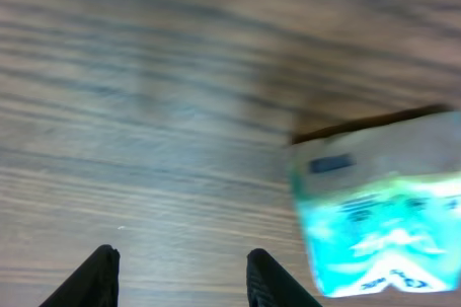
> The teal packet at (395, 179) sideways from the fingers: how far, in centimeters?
Right by 5.9 cm
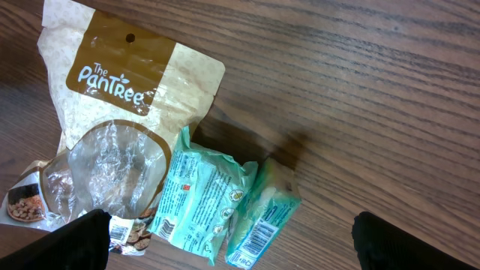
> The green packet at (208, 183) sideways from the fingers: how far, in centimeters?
Left by 2.4 cm
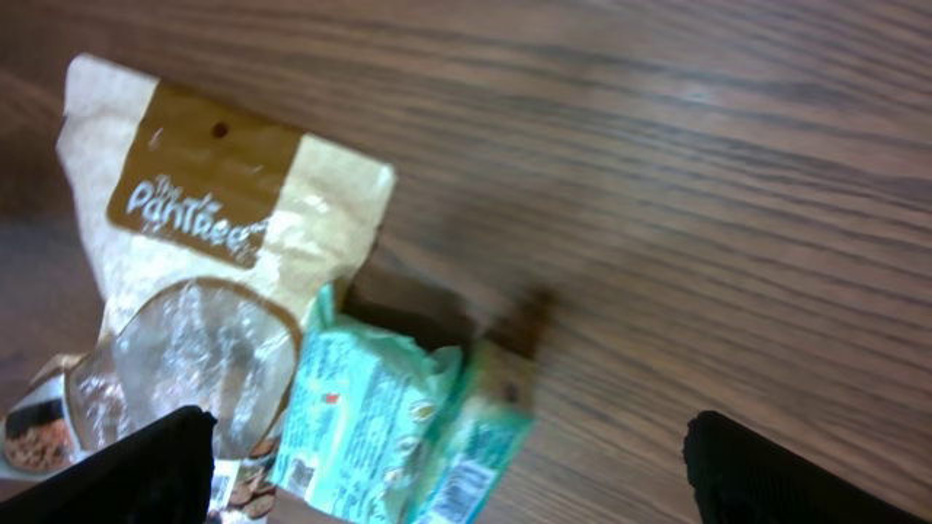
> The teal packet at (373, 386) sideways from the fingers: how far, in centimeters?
Left by 3.9 cm
